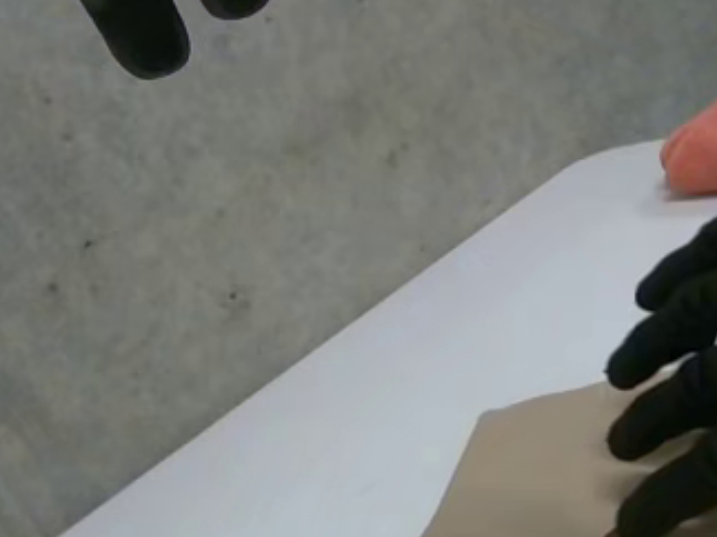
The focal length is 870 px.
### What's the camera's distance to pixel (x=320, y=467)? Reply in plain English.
The picture puts pixel (x=320, y=467) at a depth of 53.5 cm.

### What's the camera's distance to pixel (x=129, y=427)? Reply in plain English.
The picture puts pixel (x=129, y=427) at a depth of 68.2 cm.

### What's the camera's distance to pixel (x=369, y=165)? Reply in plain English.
The picture puts pixel (x=369, y=165) at a depth of 80.3 cm.

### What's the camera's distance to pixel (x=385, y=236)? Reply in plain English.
The picture puts pixel (x=385, y=236) at a depth of 80.9 cm.

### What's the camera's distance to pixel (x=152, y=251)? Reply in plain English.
The picture puts pixel (x=152, y=251) at a depth of 69.6 cm.

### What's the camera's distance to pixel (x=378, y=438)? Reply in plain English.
The picture puts pixel (x=378, y=438) at a depth of 53.1 cm.

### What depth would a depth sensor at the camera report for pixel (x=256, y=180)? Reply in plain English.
The range from the camera to pixel (x=256, y=180) is 74.4 cm.

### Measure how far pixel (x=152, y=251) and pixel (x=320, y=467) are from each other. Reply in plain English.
The distance of pixel (x=152, y=251) from pixel (x=320, y=467) is about 24.7 cm.

